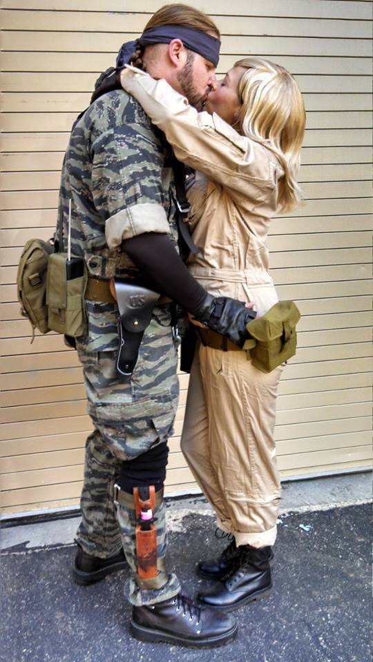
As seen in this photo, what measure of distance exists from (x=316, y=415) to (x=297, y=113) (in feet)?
6.19

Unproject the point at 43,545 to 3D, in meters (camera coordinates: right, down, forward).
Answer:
(-0.72, 1.08, 2.62)

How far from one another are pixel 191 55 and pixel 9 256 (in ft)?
4.39

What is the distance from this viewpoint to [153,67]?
1.78 metres

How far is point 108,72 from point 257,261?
838 millimetres

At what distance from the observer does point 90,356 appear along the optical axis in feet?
6.05

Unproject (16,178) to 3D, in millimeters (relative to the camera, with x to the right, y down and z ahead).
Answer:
(-815, -735, 2520)

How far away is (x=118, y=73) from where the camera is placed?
1.72 meters

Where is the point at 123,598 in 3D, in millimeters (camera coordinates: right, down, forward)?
(-265, 1127, 2203)

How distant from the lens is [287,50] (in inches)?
107

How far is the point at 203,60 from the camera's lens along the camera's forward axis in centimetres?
177

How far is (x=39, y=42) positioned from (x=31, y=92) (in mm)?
221

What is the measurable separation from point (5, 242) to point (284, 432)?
190 centimetres

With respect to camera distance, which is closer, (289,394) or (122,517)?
(122,517)

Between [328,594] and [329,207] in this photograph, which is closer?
[328,594]

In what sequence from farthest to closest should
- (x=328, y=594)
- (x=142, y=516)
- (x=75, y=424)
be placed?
(x=75, y=424) > (x=328, y=594) > (x=142, y=516)

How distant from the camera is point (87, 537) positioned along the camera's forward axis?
2.22 metres

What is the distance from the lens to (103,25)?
2.47 m

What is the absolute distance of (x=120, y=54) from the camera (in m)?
1.84

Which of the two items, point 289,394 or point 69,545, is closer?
point 69,545

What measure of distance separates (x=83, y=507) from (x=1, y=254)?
1272 millimetres

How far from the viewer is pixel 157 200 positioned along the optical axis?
1.64m

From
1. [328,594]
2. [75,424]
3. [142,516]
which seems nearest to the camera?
[142,516]
